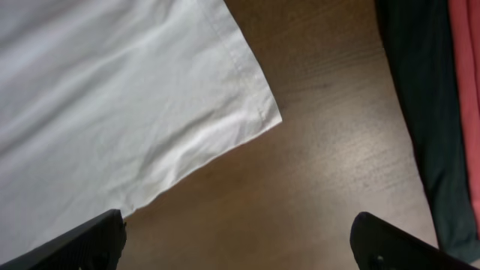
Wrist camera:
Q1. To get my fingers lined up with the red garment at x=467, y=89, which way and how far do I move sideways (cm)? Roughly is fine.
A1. 23 cm to the right or so.

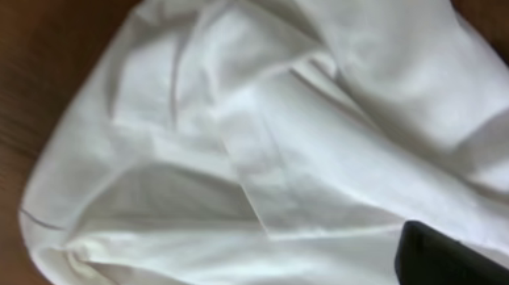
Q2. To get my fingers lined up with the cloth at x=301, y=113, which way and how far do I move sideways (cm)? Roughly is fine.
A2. 5 cm to the right or so.

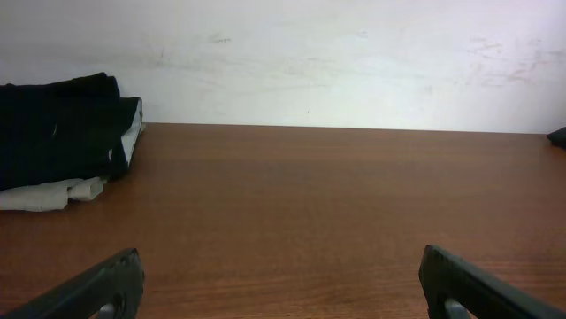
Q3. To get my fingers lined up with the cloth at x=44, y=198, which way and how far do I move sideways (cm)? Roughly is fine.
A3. 29 cm to the left or so.

